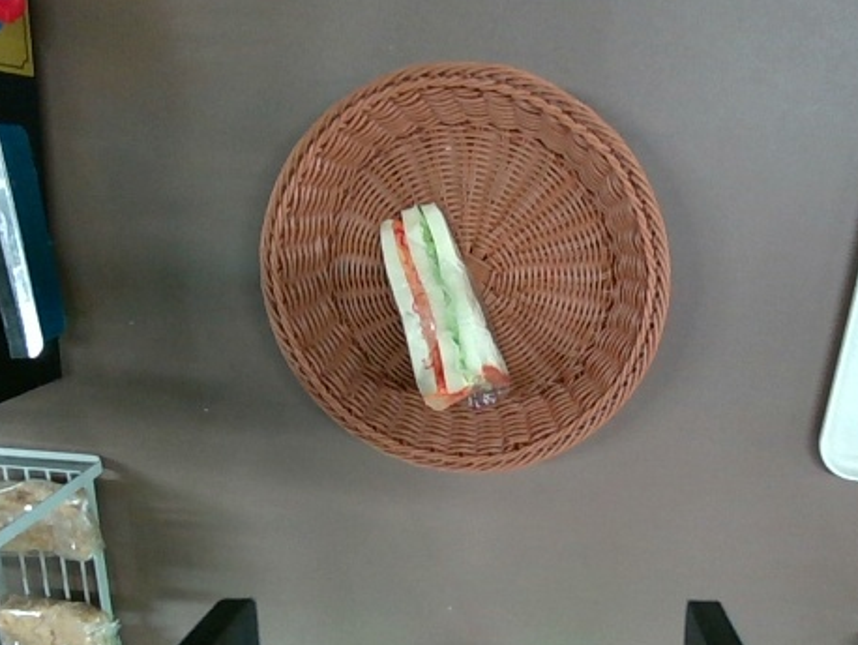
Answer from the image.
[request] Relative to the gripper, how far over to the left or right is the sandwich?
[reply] 4.5 cm to the left
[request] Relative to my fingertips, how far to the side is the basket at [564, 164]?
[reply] 3.9 cm to the right
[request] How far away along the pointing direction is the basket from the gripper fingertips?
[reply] roughly 39.2 cm
